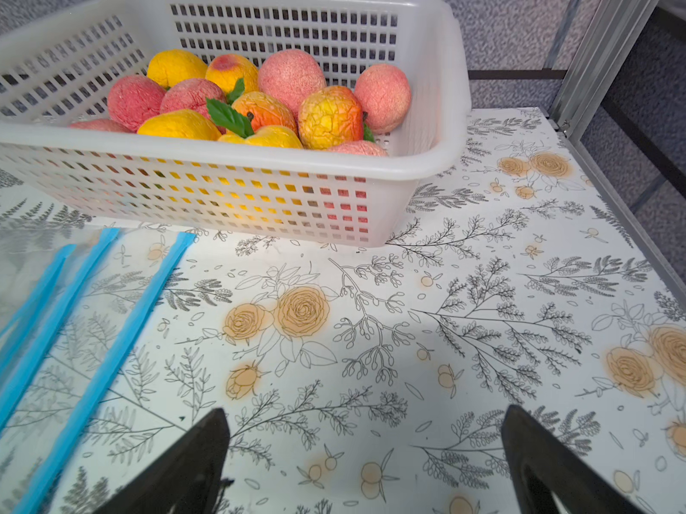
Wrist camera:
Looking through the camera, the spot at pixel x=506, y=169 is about twelve inches away.
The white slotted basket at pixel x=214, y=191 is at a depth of eight inches.
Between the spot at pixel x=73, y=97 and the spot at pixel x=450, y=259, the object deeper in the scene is the spot at pixel x=73, y=97.
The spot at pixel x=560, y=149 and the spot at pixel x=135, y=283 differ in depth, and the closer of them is the spot at pixel x=135, y=283.
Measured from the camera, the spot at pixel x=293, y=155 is six inches away.
